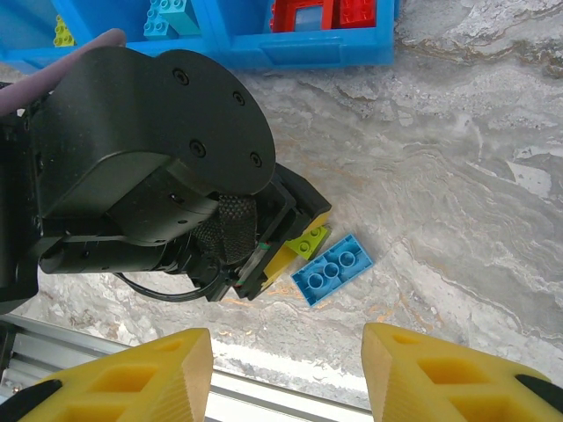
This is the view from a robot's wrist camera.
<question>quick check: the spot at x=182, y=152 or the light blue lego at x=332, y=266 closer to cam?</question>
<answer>The spot at x=182, y=152</answer>
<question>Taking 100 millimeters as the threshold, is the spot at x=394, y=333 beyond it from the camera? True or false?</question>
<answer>False</answer>
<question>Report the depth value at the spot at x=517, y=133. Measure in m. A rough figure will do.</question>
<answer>~0.28 meters</answer>
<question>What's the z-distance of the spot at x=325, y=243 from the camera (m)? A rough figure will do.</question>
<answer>~0.31 meters</answer>
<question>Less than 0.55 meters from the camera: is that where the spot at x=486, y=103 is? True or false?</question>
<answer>True</answer>
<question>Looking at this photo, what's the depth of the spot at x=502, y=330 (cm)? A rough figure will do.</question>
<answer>~26 centimeters</answer>
